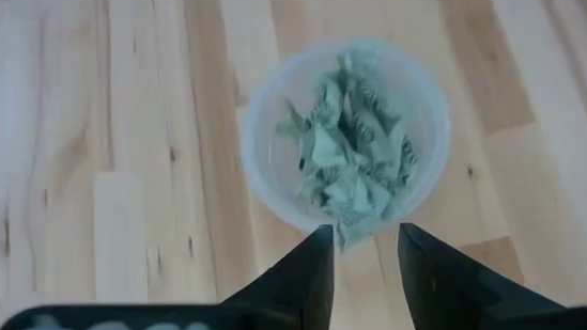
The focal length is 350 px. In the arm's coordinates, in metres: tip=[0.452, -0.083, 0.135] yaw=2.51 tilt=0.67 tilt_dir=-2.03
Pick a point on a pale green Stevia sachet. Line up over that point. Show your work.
Pale green Stevia sachet: pixel (358, 156)
Spot straight below the gripper: (380, 267)
Error right in the image ≈ -0.008 m
Error up in the image ≈ 0.053 m
Image right, in the arm's axes = (cos(yaw), sin(yaw)) = (cos(2.51), sin(2.51)) = (-0.807, 0.590)
Image up, in the arm's axes = (-sin(yaw), cos(yaw)) = (-0.590, -0.807)
Move = error right · image right + error up · image up = -0.008 · (-0.807, 0.590) + 0.053 · (-0.590, -0.807) = (-0.025, -0.047) m
Goal = tip + move = (0.452, -0.083) + (-0.025, -0.047) = (0.427, -0.130) m
Length of the move = √((-0.025)² + (-0.047)²) = 0.053 m
Lined up before the move (within 0.02 m)? 0.053 ≥ 0.02, so no
